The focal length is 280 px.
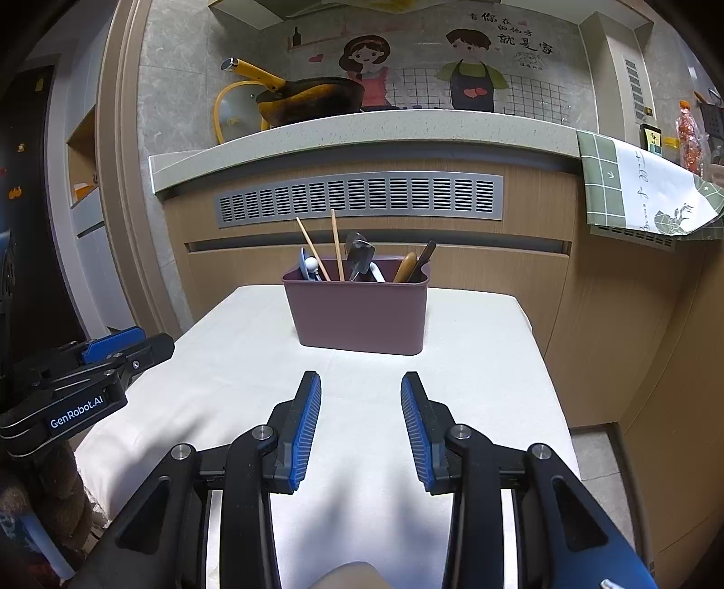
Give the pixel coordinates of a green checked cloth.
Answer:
(642, 185)

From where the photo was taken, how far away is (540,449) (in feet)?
0.205

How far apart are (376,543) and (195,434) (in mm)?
224

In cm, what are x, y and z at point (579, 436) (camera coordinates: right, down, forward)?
(74.7, 44.1, 65.2)

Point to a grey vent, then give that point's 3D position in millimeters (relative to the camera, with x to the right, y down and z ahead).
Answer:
(362,196), at (4, -194, 465)

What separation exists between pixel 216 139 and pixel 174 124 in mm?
187

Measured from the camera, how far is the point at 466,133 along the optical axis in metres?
0.349

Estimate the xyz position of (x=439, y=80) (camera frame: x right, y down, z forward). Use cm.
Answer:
(27.9, -80.3, 71.5)

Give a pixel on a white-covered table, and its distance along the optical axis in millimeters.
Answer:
[475, 344], 362 millimeters

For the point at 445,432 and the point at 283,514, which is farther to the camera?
the point at 283,514

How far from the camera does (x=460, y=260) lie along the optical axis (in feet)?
1.562

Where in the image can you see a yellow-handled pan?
(307,97)

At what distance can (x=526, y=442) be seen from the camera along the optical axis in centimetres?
21.5

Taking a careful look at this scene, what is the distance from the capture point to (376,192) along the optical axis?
0.456 metres

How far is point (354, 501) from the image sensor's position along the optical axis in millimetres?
192

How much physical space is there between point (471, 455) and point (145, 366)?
0.176 meters

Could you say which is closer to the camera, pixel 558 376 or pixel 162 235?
pixel 558 376

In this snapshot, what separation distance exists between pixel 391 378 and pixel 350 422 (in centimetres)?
7.9

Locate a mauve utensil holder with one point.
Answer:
(359,317)

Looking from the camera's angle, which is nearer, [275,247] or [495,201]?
[495,201]

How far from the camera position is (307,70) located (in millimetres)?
785

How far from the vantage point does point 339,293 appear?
0.332m
